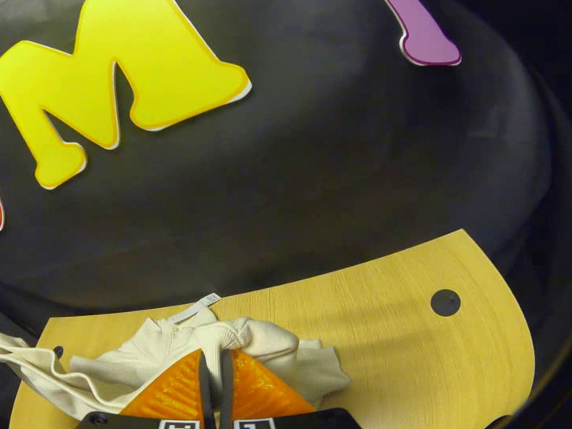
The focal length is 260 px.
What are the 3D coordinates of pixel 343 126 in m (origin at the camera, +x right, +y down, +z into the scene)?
(0.083, -0.131, 0.320)

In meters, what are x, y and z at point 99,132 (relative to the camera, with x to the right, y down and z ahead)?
(-0.235, -0.135, 0.256)

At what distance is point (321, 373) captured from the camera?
11.01 inches

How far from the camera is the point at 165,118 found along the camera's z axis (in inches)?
10.63

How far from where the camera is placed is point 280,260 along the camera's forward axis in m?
0.44

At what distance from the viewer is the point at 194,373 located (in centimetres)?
8.8

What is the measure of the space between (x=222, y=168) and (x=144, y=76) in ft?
0.57

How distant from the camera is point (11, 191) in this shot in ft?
0.86

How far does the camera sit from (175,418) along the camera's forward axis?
0.178 feet

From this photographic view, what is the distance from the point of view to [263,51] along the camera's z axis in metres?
0.25

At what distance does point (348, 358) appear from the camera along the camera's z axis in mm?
308

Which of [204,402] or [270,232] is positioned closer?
[204,402]

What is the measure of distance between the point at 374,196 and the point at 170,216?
1.053ft

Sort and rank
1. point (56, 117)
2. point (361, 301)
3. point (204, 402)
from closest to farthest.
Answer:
point (204, 402)
point (56, 117)
point (361, 301)

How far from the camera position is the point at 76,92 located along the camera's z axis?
0.21 m

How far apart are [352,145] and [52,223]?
1.736 ft

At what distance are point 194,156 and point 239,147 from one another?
0.06 m

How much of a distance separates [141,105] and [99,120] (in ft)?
0.21

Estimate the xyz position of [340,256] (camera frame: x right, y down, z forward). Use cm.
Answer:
(10.3, 8.5, 46.0)

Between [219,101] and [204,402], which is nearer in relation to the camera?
[204,402]

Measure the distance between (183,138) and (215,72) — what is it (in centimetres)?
10.6

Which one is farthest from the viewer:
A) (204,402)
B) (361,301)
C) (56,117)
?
(361,301)

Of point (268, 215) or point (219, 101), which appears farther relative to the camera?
point (268, 215)
